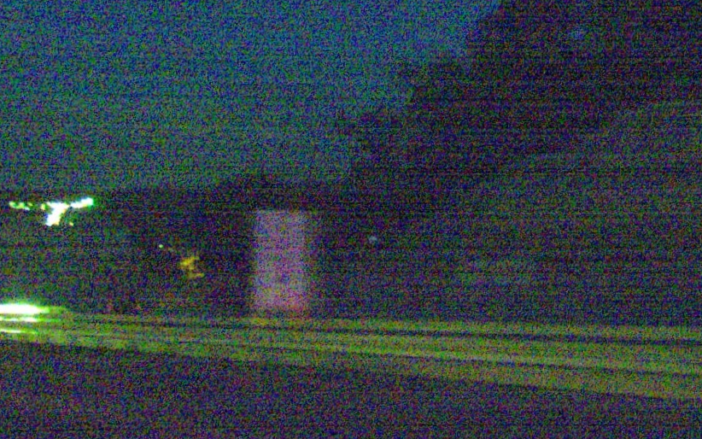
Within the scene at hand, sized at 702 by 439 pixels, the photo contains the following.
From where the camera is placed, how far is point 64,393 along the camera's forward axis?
14.9 metres

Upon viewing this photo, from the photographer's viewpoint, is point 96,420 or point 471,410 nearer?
point 471,410

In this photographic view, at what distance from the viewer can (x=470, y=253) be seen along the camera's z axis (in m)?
66.0

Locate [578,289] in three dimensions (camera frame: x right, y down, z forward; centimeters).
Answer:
(1526, 451, 5574)

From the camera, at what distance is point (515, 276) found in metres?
55.0

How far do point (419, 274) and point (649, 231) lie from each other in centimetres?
2274

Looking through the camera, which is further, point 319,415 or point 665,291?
point 665,291

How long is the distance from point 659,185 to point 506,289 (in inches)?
473

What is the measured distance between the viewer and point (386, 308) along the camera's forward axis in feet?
218

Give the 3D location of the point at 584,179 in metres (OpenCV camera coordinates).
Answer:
(16.16, -2.78, 57.72)

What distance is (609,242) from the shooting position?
54.4m

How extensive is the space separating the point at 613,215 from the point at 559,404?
1820 inches

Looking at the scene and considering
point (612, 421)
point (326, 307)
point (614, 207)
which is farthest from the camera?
point (326, 307)

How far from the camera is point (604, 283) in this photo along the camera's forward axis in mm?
53998

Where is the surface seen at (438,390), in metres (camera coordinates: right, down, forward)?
(1.32, 2.51, 12.73)

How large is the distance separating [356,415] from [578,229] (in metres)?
48.6

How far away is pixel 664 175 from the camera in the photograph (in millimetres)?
51899

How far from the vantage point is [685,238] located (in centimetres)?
5002

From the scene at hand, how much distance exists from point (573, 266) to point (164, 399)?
46781 mm

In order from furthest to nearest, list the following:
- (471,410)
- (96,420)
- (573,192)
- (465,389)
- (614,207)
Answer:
1. (573,192)
2. (614,207)
3. (465,389)
4. (96,420)
5. (471,410)

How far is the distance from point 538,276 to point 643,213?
9.42m

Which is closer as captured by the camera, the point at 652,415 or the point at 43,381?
the point at 652,415

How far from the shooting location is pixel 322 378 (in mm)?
15335
